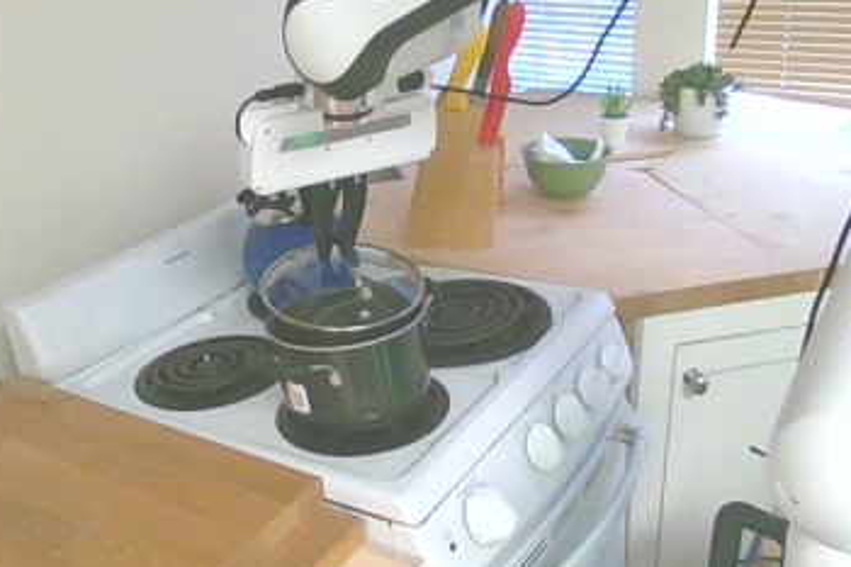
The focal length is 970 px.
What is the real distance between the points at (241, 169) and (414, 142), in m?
0.18
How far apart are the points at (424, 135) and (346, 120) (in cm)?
10.0
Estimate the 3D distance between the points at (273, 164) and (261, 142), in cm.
2.6
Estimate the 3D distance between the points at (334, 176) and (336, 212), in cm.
4.4
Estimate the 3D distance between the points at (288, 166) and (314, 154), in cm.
2.9
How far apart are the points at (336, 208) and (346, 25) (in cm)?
27.5
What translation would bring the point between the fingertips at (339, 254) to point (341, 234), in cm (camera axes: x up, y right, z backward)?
1.9, 0.3, 2.4
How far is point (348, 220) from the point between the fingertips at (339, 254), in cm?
4.5
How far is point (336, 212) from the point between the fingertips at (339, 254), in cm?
5.6
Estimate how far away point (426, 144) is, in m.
0.97
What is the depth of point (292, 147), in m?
0.90
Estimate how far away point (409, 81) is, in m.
0.91
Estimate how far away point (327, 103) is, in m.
0.88
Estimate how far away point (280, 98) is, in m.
0.88
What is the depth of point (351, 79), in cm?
73.5
